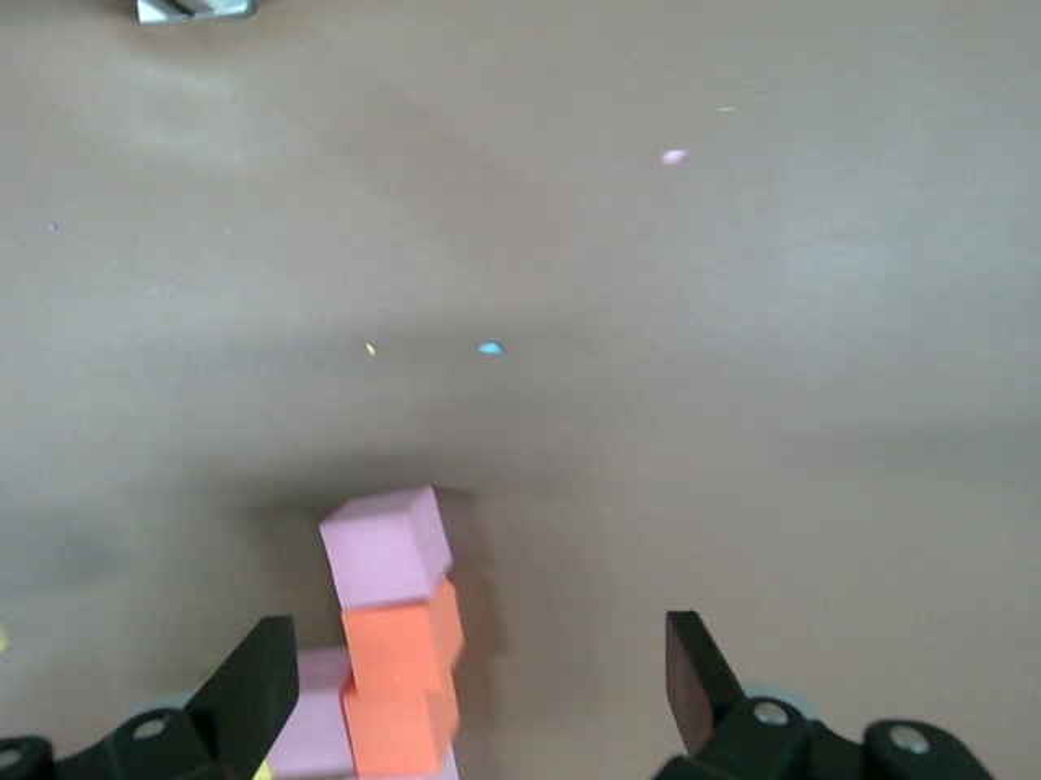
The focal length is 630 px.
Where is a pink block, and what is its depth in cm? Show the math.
Pixel: (384, 540)
Edge pixels: (330, 564), (444, 536)
Span in the image = sqrt((444 - 330)**2 + (564 - 536)**2) = 117 px
True span ~ 7.9 cm
Depth = focal length * true span / span in the image = 630 * 7.9 / 117 = 42.5 cm
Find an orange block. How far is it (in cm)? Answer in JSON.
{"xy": [399, 730], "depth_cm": 41.9}
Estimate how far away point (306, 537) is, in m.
0.478
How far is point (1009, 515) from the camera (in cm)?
40.9
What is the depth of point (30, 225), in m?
0.471
